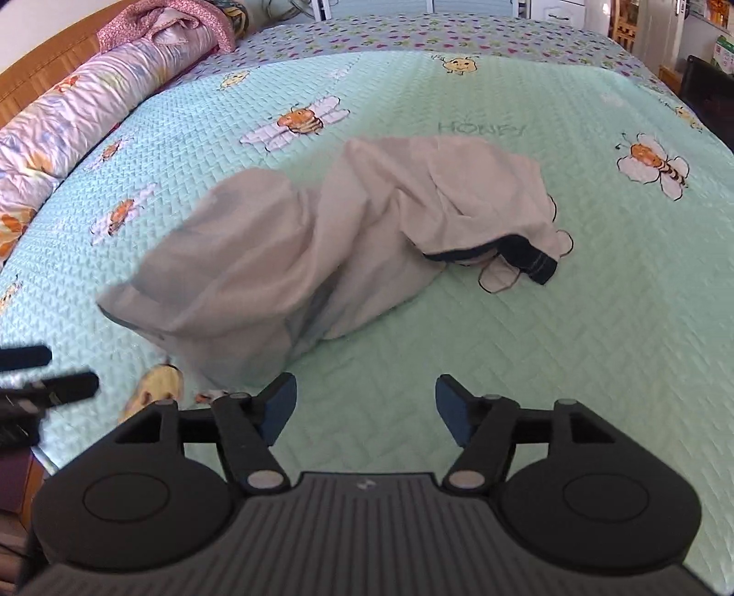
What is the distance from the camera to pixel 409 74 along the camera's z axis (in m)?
0.575

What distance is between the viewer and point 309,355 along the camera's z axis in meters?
0.266

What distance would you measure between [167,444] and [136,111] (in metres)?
1.218

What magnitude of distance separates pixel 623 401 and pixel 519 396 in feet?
0.302

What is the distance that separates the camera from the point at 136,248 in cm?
38.9

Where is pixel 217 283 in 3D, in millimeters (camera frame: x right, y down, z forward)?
(-92, -9, 194)

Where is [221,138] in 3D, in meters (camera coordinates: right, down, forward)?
(-0.266, -0.288, 0.522)

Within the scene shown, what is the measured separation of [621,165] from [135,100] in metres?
1.290

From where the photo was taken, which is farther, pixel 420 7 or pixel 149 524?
pixel 420 7

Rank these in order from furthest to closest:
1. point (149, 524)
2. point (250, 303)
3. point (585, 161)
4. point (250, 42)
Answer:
point (250, 42), point (585, 161), point (250, 303), point (149, 524)

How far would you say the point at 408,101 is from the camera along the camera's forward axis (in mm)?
500

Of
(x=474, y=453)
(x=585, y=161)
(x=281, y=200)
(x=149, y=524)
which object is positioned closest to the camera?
(x=149, y=524)

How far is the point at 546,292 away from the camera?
268 millimetres

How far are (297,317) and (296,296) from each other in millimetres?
33

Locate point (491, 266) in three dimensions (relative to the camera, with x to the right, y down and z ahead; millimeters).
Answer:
(109, -29, 290)

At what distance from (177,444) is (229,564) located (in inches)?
1.54

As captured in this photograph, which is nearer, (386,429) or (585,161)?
(386,429)

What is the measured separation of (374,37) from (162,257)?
3.232 ft

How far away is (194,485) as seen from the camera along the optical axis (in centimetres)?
5.0

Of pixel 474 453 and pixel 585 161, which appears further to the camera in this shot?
pixel 585 161

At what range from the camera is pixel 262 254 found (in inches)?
8.20

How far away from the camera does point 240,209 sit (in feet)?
0.794

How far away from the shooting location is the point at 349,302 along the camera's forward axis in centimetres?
25.6
